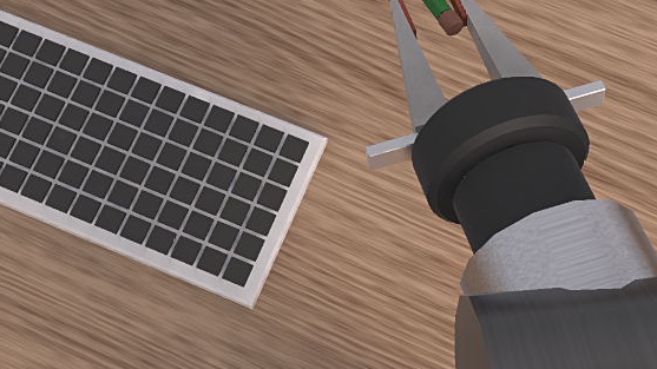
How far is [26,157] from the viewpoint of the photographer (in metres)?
0.71

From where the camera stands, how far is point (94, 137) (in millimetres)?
715

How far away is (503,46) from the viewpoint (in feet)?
1.56

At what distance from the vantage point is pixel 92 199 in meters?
0.70

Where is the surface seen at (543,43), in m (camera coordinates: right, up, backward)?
(0.157, 0.103, -0.754)

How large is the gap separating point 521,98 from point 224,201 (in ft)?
1.06

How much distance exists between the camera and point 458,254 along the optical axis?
0.70 m

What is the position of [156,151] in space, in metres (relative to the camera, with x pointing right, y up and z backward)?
(-0.119, 0.023, -0.711)

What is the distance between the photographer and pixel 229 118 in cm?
71.8

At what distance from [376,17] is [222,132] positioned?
14.7 cm

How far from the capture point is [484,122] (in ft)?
1.36

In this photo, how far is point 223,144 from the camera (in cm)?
71.6

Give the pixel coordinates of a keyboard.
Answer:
[99, 146]
